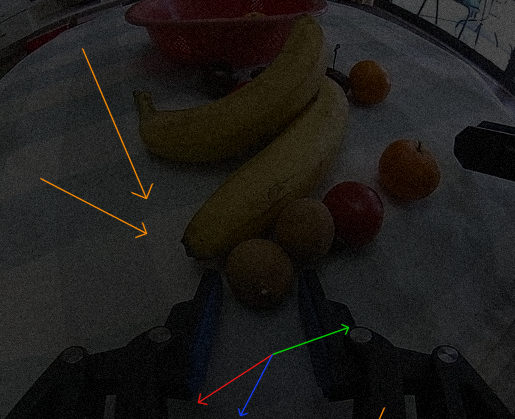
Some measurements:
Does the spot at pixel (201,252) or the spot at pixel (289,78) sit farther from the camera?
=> the spot at pixel (289,78)
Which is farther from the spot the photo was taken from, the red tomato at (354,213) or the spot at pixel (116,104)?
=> the spot at pixel (116,104)
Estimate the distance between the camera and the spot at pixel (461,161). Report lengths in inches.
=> about 4.1 in
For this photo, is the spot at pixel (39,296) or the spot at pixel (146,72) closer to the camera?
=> the spot at pixel (39,296)
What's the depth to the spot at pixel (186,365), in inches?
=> about 2.7 in
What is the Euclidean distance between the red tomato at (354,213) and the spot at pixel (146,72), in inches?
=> about 8.9 in
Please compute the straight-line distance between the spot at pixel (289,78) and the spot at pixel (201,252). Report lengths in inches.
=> about 3.9 in
